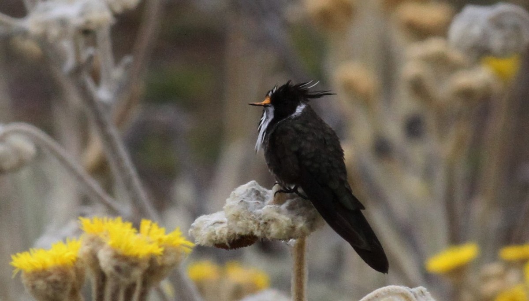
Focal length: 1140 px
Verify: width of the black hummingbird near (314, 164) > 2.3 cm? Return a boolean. true
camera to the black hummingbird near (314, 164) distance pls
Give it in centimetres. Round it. 56 cm
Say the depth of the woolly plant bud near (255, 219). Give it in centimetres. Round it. 50 cm
